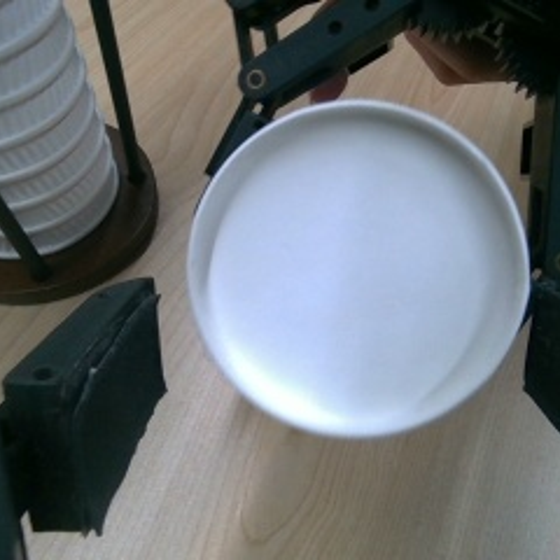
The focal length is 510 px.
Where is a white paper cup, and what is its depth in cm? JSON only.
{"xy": [360, 269], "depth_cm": 8.8}
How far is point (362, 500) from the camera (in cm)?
18.6
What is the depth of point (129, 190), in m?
0.24
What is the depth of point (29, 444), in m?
0.07
